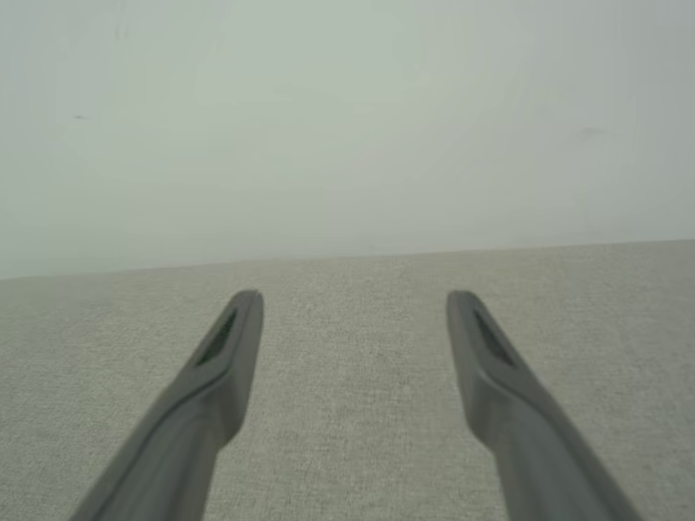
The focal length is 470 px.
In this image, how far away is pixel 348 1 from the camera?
522 millimetres

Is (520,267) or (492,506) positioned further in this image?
(520,267)

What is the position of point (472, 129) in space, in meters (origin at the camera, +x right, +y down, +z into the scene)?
(0.148, -0.156, 0.555)

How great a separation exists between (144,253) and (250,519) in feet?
1.906

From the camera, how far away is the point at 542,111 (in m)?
0.533

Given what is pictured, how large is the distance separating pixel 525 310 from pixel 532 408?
27.7 cm

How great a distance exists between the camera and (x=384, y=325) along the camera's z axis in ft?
1.100

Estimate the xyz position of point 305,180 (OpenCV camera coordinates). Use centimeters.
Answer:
(-5.6, -10.7, 61.7)

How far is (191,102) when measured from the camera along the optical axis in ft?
1.972

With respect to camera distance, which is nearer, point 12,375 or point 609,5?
point 12,375

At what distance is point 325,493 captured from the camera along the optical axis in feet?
0.713

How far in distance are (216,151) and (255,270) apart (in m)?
0.231

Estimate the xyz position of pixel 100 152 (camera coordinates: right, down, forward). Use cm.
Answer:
(-34.8, -15.2, 65.4)

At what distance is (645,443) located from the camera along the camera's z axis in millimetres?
218

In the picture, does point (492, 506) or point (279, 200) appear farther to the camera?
point (279, 200)

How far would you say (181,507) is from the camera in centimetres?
6.4

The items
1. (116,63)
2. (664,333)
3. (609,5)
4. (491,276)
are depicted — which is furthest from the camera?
(116,63)

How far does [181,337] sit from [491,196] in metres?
0.406

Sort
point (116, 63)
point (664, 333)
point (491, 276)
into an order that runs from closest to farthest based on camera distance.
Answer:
point (664, 333) → point (491, 276) → point (116, 63)

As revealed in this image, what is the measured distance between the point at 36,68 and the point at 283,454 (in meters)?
0.648

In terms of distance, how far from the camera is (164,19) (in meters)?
0.565

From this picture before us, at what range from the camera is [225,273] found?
47.8 cm

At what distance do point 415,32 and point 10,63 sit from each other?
1.771 feet
